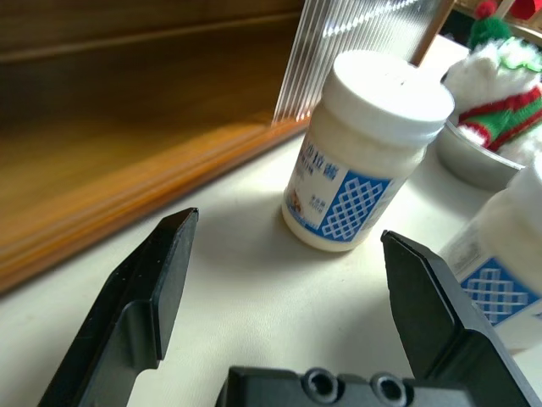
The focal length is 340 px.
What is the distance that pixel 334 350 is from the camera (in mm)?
143

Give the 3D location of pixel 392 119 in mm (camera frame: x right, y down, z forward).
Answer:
(46, -32, 127)

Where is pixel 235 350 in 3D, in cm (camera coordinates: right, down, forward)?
(-1.4, 6.0, 13.5)

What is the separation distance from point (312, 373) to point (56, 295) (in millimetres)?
118

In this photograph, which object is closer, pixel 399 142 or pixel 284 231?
pixel 399 142

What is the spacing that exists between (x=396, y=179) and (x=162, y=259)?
11.0 centimetres

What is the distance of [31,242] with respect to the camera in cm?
14.3

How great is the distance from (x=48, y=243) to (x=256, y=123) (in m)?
0.15

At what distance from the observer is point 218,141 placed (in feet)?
0.72

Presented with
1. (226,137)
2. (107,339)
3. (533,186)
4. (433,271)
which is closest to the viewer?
(107,339)

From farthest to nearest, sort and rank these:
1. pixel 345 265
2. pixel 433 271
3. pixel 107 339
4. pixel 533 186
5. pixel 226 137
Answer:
1. pixel 226 137
2. pixel 345 265
3. pixel 533 186
4. pixel 433 271
5. pixel 107 339

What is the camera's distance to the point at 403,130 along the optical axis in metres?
0.13

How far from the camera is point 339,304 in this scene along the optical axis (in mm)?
159

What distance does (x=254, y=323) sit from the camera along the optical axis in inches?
5.72

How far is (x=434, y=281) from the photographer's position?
0.266 feet

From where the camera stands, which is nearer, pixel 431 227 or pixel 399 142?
pixel 399 142

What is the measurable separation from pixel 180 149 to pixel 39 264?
3.91 inches

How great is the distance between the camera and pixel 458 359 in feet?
0.24

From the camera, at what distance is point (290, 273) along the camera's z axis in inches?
6.51

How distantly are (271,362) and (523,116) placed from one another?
0.26m

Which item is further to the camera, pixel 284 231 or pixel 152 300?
pixel 284 231

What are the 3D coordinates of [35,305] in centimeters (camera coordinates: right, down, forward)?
(-9.1, 4.0, 12.9)

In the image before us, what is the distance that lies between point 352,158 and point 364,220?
3.8cm
